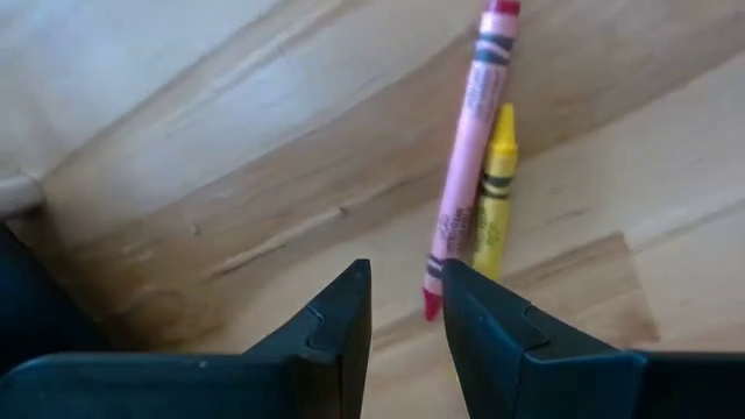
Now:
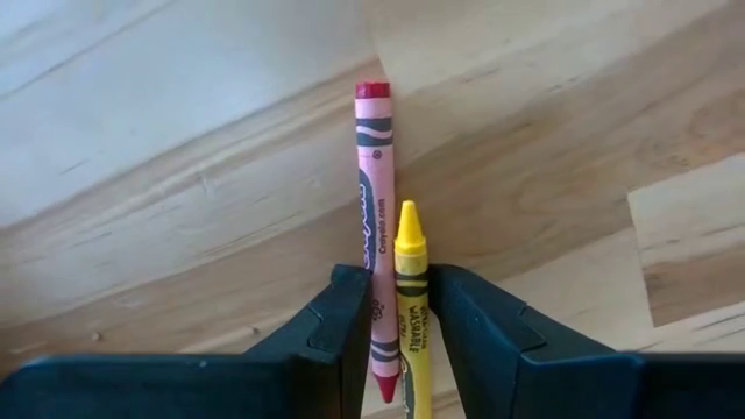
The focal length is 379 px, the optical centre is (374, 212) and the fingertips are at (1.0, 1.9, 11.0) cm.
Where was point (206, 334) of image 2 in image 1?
[294, 218]
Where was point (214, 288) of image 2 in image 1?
[301, 167]
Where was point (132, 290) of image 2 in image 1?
[224, 178]
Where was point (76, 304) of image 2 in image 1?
[173, 197]
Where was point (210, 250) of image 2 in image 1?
[294, 128]
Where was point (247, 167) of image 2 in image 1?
[325, 30]
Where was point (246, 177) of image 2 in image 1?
[326, 41]
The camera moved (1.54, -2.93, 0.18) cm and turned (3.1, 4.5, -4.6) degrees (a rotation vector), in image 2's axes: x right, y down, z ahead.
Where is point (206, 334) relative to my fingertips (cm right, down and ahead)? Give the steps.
Same point in image 1: (294, 218)
Lens distortion: small
Corrected for the turn = (294, 218) rotated by (-3.1, -4.5, 4.6) degrees = (261, 231)
Shift in y = 231 - 334 = -103 px
Pixels from centre = 231 - 212 = 19 px
Depth = (focal length × move down - pixels from centre × move ahead) / shift = (379 × (-2.93) - 19 × 0.18) / (-103) = (-1110.47 - 3.42) / (-103) = -1113.89 / (-103) = 10.8 cm
Right of the camera = (x - centre x) × depth / focal length = (206 - 374) × 10.8 / 379 = -4.8 cm
Down from the camera = (y - centre y) × depth / focal length = (334 - 212) × 10.8 / 379 = 3.5 cm
From the fingertips = (right, down, depth) - fingertips = (-4.8, 3.5, 10.8) - (1.0, 1.9, 11.0) = (-5.8, 1.6, -0.2) cm
Between the fingers? no
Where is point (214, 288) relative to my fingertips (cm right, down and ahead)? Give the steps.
Same point in image 1: (301, 167)
Lens distortion: small
Corrected for the turn = (301, 167) rotated by (-3.1, -4.5, 4.6) degrees = (273, 180)
Shift in y = 180 - 288 = -108 px
Pixels from centre = 180 - 212 = -32 px
Depth = (focal length × move down - pixels from centre × move ahead) / shift = (379 × (-2.93) - (-32) × 0.18) / (-108) = (-1110.47 - (-5.76)) / (-108) = -1104.71 / (-108) = 10.2 cm
Right of the camera = (x - centre x) × depth / focal length = (214 - 374) × 10.2 / 379 = -4.3 cm
Down from the camera = (y - centre y) × depth / focal length = (288 - 212) × 10.2 / 379 = 2.0 cm
From the fingertips = (right, down, depth) - fingertips = (-4.3, 2.0, 10.2) - (1.0, 1.9, 11.0) = (-5.3, 0.1, -0.8) cm
Between the fingers? no
